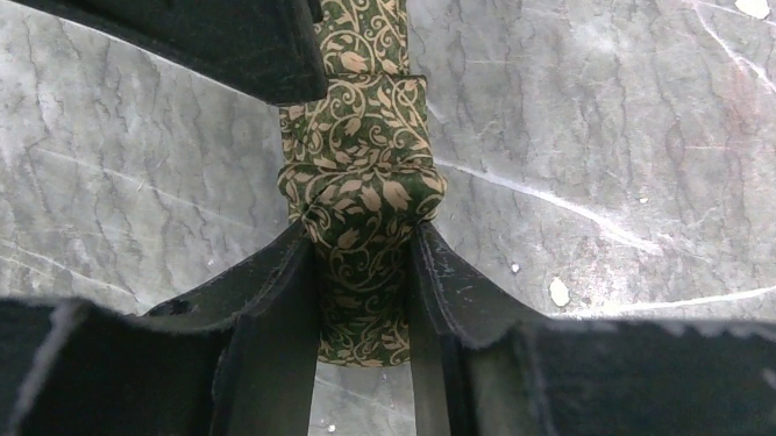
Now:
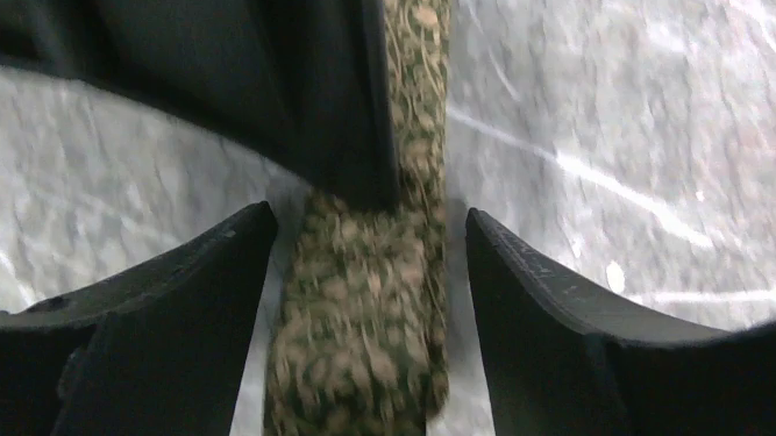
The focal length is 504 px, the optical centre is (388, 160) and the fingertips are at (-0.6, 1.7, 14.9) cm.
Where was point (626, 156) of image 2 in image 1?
[560, 166]
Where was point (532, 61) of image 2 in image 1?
[453, 78]
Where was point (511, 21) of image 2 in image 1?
[427, 40]
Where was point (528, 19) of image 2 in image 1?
[445, 35]
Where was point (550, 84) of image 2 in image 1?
[474, 100]
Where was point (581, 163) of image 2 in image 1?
[512, 177]
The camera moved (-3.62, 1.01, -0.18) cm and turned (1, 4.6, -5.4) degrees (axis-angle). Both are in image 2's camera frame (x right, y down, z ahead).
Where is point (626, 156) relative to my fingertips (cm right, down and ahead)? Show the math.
Same point in image 1: (560, 166)
Lens distortion: small
Without the rotation = (560, 166) rotated by (-1, -4.6, 5.4) degrees = (514, 188)
Disparity in x = 514 - 626 = -112 px
Pixels from centre = 514 - 388 = 126 px
Depth = (focal length × move right - pixels from centre × move ahead) / disparity = (504 × (-3.62) - 126 × (-0.18)) / (-112) = (-1824.48 - (-22.68)) / (-112) = -1801.8 / (-112) = 16.1 cm
Right of the camera = (x - centre x) × depth / focal length = (626 - 388) × 16.1 / 504 = 7.6 cm
Down from the camera = (y - centre y) × depth / focal length = (156 - 160) × 16.1 / 504 = -0.1 cm
Offset = (right, down, depth) - fingertips = (7.6, -0.1, 16.1) - (-0.6, 1.7, 14.9) = (8.2, -1.8, 1.2) cm
Between the fingers? no
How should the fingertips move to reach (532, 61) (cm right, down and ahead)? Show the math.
Same point in image 1: (453, 78)
Lens distortion: small
Without the rotation = (453, 78) rotated by (-1, -4.6, 5.4) degrees = (419, 92)
Disparity in x = 419 - 532 = -113 px
Pixels from centre = 419 - 388 = 31 px
Depth = (focal length × move right - pixels from centre × move ahead) / disparity = (504 × (-3.62) - 31 × (-0.18)) / (-113) = (-1824.48 - (-5.58)) / (-113) = -1818.9 / (-113) = 16.1 cm
Right of the camera = (x - centre x) × depth / focal length = (532 - 388) × 16.1 / 504 = 4.6 cm
Down from the camera = (y - centre y) × depth / focal length = (61 - 160) × 16.1 / 504 = -3.2 cm
Offset = (right, down, depth) - fingertips = (4.6, -3.2, 16.1) - (-0.6, 1.7, 14.9) = (5.2, -4.9, 1.2) cm
Between the fingers? no
